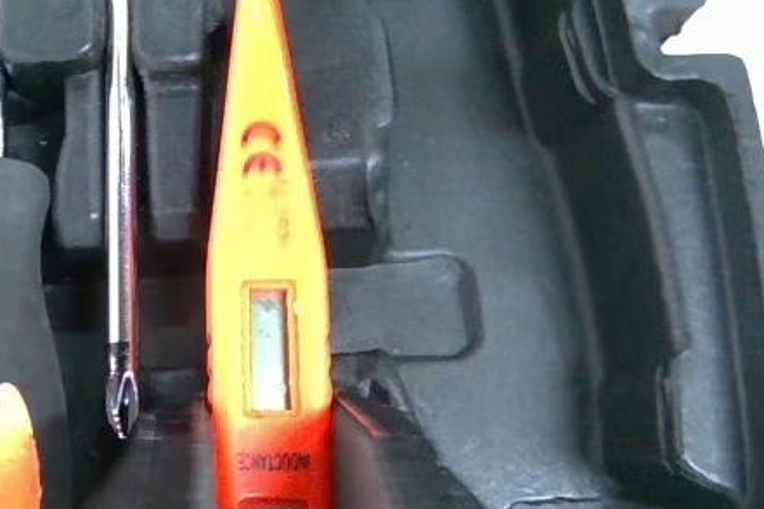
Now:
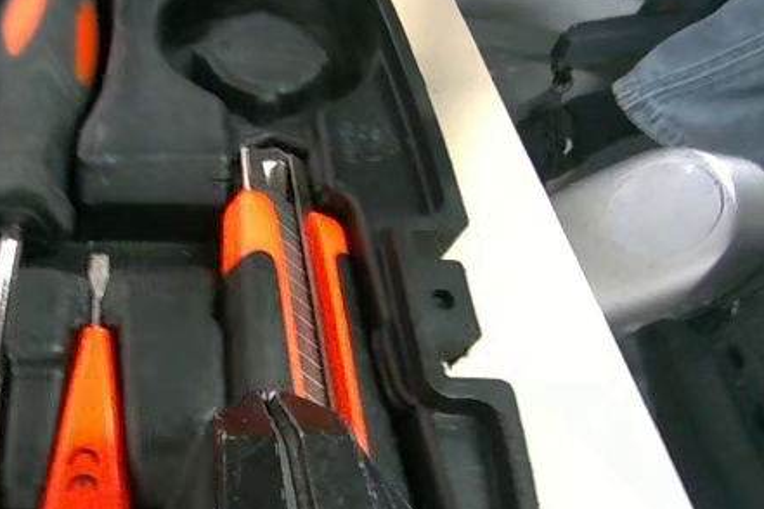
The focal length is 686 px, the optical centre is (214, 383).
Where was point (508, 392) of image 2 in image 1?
[739, 68]
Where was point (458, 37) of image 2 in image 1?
out of view
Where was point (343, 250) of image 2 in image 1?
out of view
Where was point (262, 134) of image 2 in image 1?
out of view
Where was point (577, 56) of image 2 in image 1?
out of view
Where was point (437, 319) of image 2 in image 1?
out of view
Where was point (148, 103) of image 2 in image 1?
out of view
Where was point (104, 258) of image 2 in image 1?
out of view
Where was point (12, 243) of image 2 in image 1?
out of view
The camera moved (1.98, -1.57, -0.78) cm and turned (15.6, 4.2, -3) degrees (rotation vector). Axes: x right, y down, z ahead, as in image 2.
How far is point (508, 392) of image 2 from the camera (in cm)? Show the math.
Same point in image 1: (739, 68)
Lens distortion: too large to triangulate
Estimated depth ≈ 12.7 cm
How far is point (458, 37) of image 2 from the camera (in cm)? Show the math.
Same point in image 1: out of view, so can't triangulate
Estimated depth ≈ 21.8 cm
